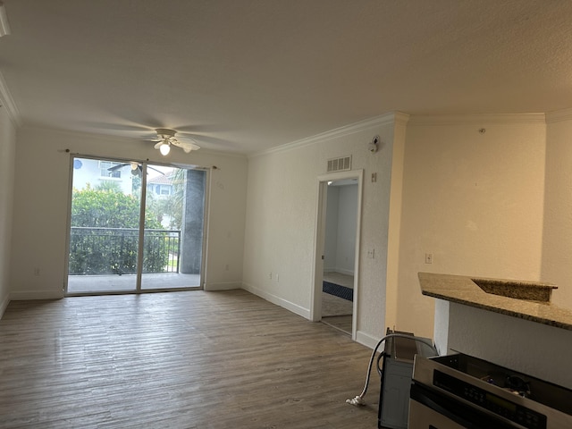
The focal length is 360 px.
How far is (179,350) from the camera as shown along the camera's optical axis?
3.79 meters

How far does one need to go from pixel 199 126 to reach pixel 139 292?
10.6ft

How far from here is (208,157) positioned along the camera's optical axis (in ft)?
22.5

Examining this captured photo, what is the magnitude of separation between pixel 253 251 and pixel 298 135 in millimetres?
2632

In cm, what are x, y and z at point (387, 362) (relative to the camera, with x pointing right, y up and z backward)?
(66, -96, -236)

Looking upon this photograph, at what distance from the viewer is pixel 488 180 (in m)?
3.84

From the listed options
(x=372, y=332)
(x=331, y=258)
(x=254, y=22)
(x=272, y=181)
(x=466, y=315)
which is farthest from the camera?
(x=331, y=258)

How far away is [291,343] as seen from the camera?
419 centimetres

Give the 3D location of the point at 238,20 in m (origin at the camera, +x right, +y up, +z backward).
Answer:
(-0.29, 1.16, -2.19)

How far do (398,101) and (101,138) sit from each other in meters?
4.75

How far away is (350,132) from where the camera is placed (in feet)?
15.0

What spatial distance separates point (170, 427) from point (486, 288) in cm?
234

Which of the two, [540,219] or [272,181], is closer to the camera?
[540,219]

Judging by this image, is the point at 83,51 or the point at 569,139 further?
the point at 569,139

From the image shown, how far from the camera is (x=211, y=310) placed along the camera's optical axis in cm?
544

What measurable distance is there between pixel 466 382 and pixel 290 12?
204 centimetres

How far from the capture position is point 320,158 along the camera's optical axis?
5.16 meters

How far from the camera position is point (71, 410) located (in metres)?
2.57

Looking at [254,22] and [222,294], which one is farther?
[222,294]

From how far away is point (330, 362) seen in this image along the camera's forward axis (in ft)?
12.1

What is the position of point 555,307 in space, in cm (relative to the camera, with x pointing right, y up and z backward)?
(123, -42, -167)

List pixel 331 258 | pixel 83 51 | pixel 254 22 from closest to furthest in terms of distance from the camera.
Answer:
pixel 254 22, pixel 83 51, pixel 331 258

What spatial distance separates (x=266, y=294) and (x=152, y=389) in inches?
138
